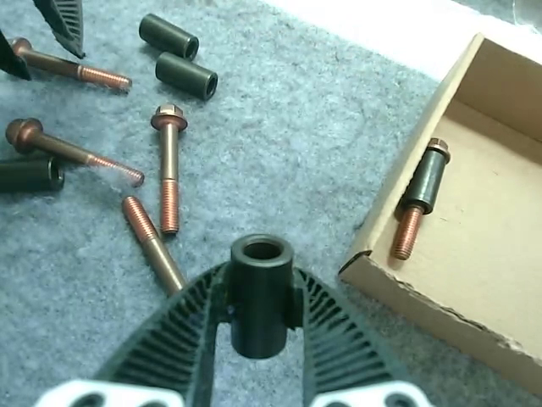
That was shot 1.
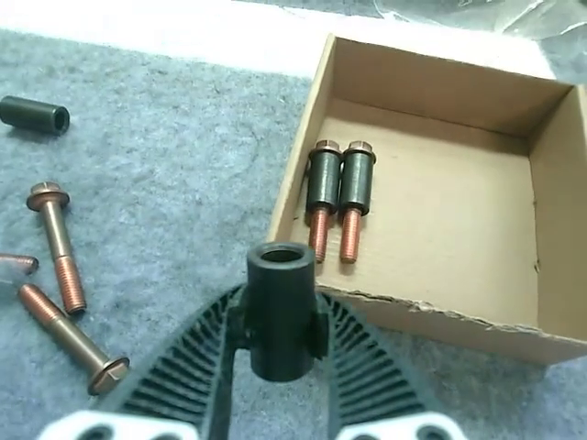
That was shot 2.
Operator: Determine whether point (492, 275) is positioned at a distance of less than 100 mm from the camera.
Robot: no
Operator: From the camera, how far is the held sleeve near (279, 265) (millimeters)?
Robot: ~102 mm
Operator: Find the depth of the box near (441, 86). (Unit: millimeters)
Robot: ~260 mm
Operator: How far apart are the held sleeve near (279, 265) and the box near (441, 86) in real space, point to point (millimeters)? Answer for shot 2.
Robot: ~205 mm
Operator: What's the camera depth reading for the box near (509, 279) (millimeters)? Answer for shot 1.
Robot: ~213 mm
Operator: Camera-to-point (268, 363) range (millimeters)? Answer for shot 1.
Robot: ~187 mm
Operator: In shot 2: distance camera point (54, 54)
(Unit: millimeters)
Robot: ~291 mm
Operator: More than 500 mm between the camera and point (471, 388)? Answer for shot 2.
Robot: no
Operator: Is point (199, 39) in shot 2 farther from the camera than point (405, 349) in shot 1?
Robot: yes
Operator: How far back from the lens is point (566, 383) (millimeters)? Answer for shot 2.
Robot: ~207 mm
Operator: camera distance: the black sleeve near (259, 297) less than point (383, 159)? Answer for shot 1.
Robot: yes
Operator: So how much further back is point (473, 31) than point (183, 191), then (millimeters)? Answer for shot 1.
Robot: ~71 mm
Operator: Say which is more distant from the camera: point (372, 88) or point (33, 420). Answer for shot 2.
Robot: point (372, 88)
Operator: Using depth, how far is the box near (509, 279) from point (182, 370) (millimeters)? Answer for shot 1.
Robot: ~199 mm
